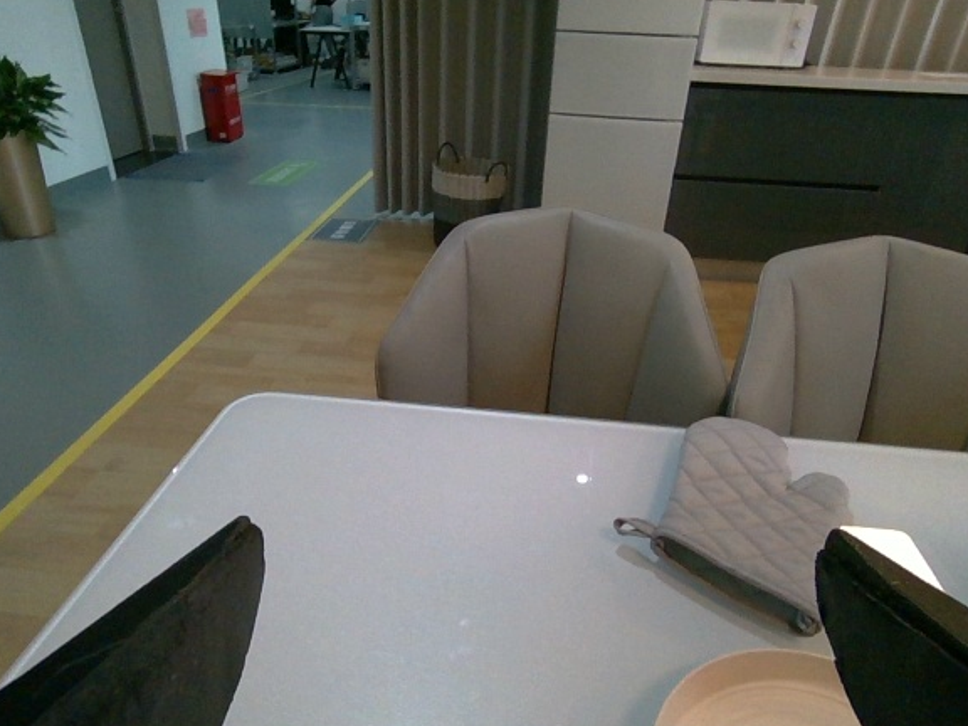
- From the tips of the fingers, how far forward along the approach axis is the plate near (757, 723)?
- 199 mm
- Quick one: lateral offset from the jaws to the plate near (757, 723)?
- Right 179 mm
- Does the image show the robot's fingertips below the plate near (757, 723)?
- No
